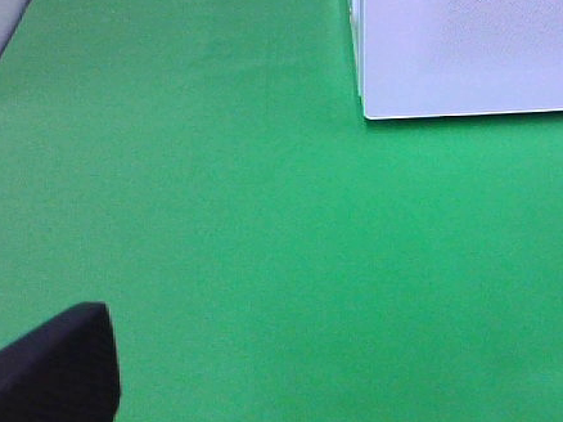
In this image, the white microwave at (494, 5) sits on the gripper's right.
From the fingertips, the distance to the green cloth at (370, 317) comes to 32 cm.
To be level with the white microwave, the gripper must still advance 39 cm.
